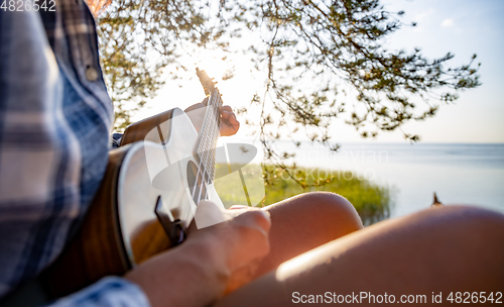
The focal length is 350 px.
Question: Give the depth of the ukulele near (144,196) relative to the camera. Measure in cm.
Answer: Looks like 50.8 cm.

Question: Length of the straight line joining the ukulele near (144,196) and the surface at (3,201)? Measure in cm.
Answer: Looks like 18.9 cm.

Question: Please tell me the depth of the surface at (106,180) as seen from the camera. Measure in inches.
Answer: Its depth is about 17.9 in.

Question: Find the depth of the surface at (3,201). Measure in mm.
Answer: Estimated at 341 mm.

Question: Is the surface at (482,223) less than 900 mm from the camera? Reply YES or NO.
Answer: YES

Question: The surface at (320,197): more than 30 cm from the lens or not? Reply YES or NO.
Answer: YES

